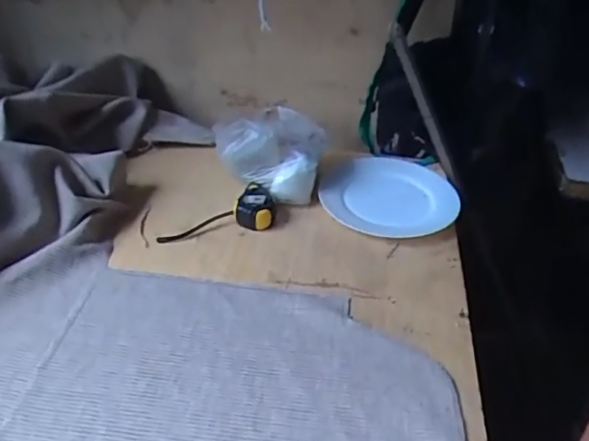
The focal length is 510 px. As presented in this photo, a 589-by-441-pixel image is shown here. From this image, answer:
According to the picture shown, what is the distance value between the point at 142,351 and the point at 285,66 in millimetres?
782

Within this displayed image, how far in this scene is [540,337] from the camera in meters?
1.802

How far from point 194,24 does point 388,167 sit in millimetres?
572

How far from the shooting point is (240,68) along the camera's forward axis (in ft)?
4.287

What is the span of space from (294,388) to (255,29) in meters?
0.821

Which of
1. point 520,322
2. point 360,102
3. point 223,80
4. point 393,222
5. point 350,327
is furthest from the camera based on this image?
point 520,322

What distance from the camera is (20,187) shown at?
2.427ft

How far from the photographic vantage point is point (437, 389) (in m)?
0.607

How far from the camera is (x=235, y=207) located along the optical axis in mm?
841

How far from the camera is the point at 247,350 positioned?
0.643 metres

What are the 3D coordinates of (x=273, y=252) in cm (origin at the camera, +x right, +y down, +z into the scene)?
(-3.4, 5.0, 80.8)

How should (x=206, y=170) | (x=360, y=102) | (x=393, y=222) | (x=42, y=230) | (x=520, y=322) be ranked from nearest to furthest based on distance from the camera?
(x=42, y=230), (x=393, y=222), (x=206, y=170), (x=360, y=102), (x=520, y=322)

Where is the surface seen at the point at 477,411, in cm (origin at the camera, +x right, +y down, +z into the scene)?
(21.4, 22.3, 59.3)

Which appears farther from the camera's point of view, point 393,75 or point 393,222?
point 393,75

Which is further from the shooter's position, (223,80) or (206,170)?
(223,80)

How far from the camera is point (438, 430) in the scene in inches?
22.30

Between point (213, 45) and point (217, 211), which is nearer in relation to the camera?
point (217, 211)

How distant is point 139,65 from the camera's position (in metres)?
1.116

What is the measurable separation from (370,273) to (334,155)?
12.48 inches

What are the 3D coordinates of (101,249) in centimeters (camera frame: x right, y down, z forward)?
(-29.4, 4.5, 77.6)

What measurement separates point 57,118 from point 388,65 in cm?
61.2

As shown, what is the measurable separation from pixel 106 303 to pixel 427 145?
65.8cm

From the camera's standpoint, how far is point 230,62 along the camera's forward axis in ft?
4.257
